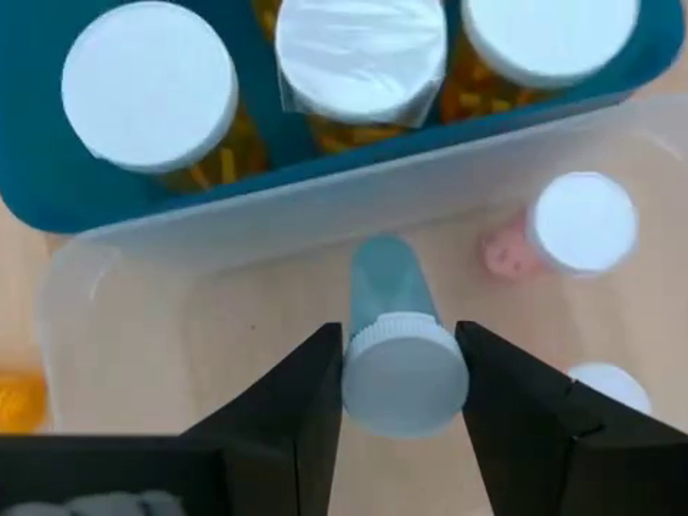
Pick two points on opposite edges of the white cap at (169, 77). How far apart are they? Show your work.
Physical size ≈ 4.4 cm
Edge pixels: (72, 126), (226, 49)
Size in the image = √((226 - 72)² + (126 - 49)²) = 172 px
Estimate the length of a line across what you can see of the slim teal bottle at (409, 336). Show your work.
Physical size ≈ 2.0 cm
Edge pixels: (351, 336), (452, 336)
Size in the image = 452 - 351 = 101 px
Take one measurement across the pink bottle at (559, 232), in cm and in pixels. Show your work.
Physical size ≈ 2.4 cm
Edge pixels: (555, 179), (562, 272)
Size in the image = √((562 - 555)² + (272 - 179)²) = 93 px
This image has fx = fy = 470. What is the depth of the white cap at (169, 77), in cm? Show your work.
Depth = focal length × physical size / size in the image = 470 × 4.4 / 172 = 12.0 cm
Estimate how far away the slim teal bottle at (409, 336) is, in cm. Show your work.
Depth = focal length × physical size / size in the image = 470 × 2.0 / 101 = 9.3 cm
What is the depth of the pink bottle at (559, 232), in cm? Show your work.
Depth = focal length × physical size / size in the image = 470 × 2.4 / 93 = 12.1 cm
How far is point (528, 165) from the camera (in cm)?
14.9
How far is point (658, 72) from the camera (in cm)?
11.7
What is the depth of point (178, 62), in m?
0.119
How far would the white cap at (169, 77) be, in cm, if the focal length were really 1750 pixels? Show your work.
Depth = focal length × physical size / size in the image = 1750 × 4.4 / 172 = 44.8 cm
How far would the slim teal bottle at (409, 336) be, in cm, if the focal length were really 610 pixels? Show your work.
Depth = focal length × physical size / size in the image = 610 × 2.0 / 101 = 12.1 cm
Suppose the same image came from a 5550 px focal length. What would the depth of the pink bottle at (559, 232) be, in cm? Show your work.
Depth = focal length × physical size / size in the image = 5550 × 2.4 / 93 = 143.2 cm
